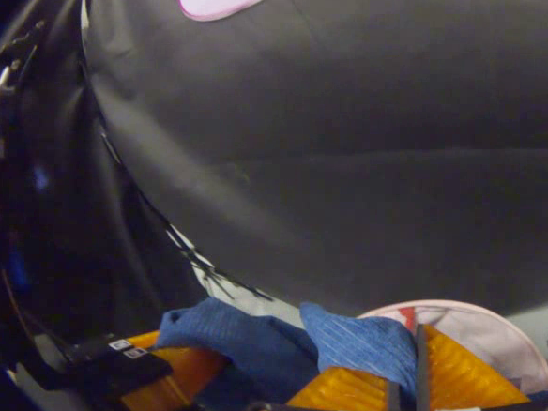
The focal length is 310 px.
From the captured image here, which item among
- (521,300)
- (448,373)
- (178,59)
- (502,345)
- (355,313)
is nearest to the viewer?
(448,373)

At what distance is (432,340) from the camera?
10.1 cm

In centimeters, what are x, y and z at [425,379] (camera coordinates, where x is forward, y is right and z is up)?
(7.6, 4.4, -6.8)

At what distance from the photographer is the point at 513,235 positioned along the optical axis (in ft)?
1.322

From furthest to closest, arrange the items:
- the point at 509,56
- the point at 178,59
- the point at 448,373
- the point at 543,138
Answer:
the point at 178,59 → the point at 543,138 → the point at 509,56 → the point at 448,373

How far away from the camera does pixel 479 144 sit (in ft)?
1.080

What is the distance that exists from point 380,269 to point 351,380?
23.03 inches

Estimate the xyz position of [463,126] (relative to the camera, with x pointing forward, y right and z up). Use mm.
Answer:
(327, 243, 126)

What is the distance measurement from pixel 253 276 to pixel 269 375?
755 mm

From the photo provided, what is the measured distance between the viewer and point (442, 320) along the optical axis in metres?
0.426

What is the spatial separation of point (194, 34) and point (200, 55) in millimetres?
50

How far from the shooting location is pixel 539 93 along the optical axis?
0.774ft

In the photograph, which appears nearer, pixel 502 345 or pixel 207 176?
pixel 502 345

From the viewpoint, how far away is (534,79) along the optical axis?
0.230 meters

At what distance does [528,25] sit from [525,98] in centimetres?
11.4

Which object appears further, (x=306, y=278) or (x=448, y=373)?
(x=306, y=278)

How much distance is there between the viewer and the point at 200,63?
18.61 inches

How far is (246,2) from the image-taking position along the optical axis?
14.51 inches

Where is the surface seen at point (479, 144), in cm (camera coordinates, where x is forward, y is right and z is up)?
(32.8, 27.3, 9.9)

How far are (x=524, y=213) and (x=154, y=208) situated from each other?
0.921 meters

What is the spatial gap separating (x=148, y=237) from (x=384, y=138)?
74.2 centimetres

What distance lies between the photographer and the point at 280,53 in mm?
397

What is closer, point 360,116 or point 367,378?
point 367,378
